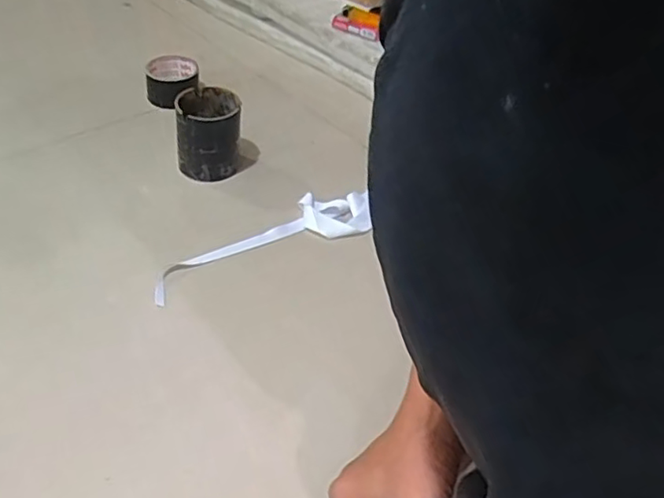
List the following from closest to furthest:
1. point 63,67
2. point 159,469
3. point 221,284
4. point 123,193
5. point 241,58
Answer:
point 159,469 < point 221,284 < point 123,193 < point 63,67 < point 241,58

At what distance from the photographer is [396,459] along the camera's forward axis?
418 millimetres

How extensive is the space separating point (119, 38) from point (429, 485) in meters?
0.917

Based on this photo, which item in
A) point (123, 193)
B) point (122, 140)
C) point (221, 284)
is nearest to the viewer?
point (221, 284)

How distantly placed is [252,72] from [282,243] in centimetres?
43.9

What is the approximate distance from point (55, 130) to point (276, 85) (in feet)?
1.213

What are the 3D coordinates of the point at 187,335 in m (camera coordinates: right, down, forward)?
(-0.143, 0.085, 0.574)

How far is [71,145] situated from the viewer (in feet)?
2.528

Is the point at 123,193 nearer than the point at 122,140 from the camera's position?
Yes

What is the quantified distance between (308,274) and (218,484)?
251 mm

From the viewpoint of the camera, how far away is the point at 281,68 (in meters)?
1.011

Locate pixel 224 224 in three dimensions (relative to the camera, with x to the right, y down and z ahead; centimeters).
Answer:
(-13.4, -3.0, 71.8)

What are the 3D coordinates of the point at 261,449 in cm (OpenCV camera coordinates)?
(-6.1, 16.7, 50.2)

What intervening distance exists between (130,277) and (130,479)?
22.5cm

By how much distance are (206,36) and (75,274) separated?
0.621 meters

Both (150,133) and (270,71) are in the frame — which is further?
(270,71)

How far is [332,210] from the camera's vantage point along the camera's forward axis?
73.7 cm

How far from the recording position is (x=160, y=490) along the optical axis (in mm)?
469

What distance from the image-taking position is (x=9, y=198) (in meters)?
0.667

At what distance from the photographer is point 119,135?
0.805m

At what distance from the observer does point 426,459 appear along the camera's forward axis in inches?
16.19

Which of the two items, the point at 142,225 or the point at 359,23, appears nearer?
the point at 142,225

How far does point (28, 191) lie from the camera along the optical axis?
2.236 ft
